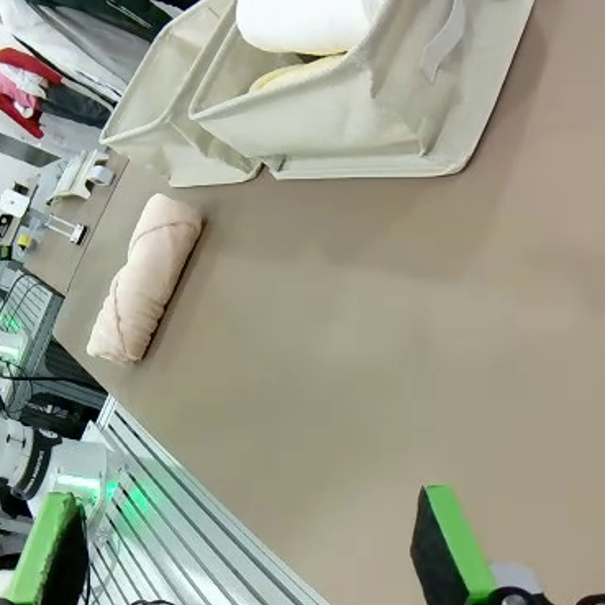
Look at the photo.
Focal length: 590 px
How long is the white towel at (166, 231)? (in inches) Roughly 8.3 inches at its longest.
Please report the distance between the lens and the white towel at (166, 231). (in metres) Its depth is about 0.688 metres.
